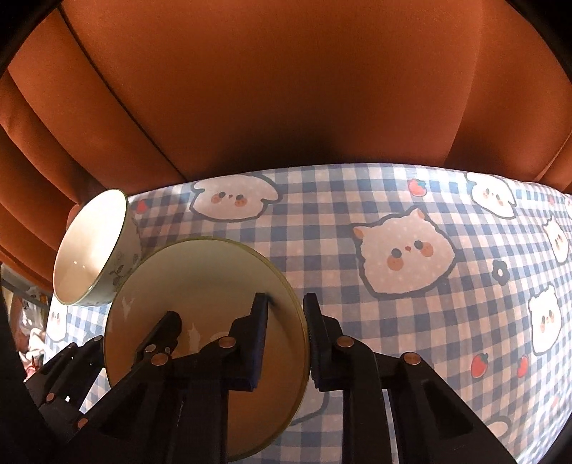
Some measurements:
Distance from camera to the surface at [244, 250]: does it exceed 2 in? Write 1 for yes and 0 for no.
1
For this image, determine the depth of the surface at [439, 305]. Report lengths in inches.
5.7 in
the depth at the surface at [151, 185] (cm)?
24.8 cm
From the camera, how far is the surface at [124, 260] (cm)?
14.4 cm
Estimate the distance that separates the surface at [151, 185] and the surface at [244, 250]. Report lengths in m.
0.221 m
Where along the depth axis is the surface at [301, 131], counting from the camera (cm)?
19.9 cm
